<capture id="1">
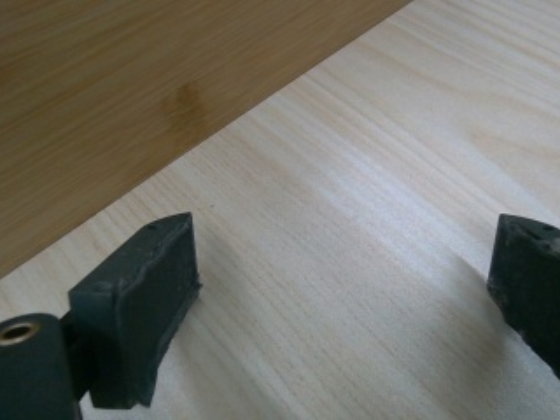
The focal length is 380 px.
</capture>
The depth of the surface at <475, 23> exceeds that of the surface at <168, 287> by 7.5 cm.
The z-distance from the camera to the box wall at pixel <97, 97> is 9.4 cm.
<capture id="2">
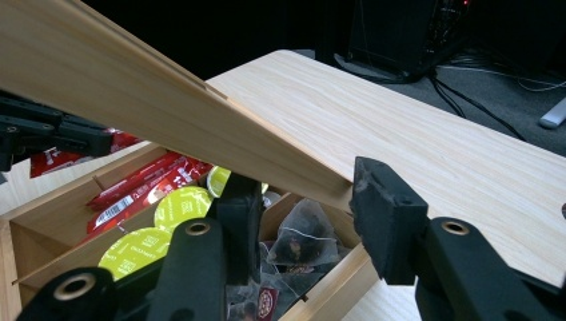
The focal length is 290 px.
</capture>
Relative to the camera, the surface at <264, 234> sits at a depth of 23.3 cm.
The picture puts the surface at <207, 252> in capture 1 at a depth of 11.0 cm.
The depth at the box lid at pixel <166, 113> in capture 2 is 5.6 cm.
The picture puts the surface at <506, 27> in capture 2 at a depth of 156.4 cm.
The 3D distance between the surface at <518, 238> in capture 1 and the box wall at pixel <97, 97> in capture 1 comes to 10.1 cm.
